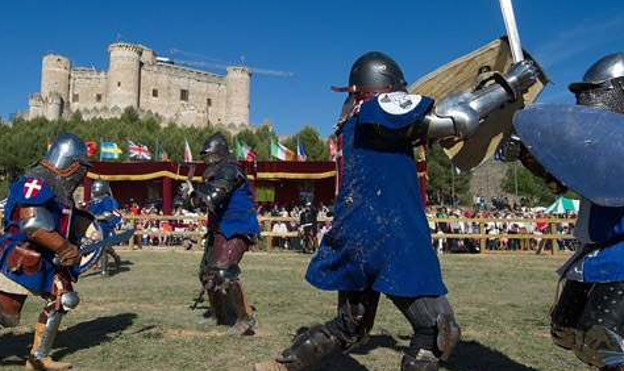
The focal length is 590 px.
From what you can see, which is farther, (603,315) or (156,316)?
(156,316)

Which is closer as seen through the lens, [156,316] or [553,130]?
[553,130]

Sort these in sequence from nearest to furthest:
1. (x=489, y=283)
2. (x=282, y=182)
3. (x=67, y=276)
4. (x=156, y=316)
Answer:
(x=67, y=276) < (x=156, y=316) < (x=489, y=283) < (x=282, y=182)

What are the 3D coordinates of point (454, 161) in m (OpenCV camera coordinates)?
(0.98, -0.18, 4.37)

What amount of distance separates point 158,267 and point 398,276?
10.1 m

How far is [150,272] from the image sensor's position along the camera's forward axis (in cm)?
1148

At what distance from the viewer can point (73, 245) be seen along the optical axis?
4542 millimetres

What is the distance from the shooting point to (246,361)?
16.0ft

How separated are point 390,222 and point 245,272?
345 inches

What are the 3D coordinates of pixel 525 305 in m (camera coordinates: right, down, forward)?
(2.70, 1.54, 8.28)

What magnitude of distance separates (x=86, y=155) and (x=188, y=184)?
2.31 m

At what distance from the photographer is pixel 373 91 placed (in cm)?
352

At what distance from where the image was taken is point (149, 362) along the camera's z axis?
473 centimetres

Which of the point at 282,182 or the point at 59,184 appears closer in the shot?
the point at 59,184

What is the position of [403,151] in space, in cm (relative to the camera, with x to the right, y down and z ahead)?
(48, -19, 334)

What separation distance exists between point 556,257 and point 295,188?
68.7 feet

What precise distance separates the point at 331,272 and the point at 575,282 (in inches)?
52.7

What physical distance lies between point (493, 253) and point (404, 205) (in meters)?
15.4

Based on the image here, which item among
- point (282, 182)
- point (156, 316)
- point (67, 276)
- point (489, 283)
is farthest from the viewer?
point (282, 182)

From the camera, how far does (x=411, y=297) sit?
3.22 m

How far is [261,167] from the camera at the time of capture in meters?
32.5

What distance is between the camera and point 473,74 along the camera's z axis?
4380 millimetres

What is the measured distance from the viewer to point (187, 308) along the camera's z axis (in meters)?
7.41
